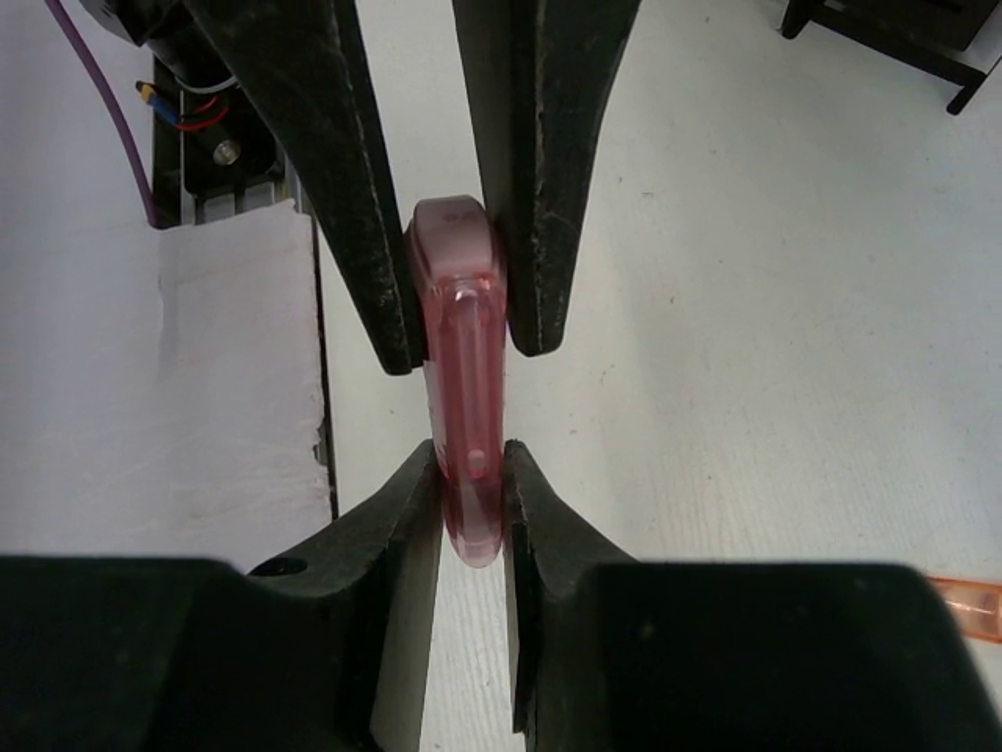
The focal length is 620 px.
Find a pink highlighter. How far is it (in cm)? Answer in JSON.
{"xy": [457, 265], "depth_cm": 8.4}
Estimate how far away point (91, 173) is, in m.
0.447
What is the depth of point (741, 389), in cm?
31.5
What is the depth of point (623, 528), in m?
0.308
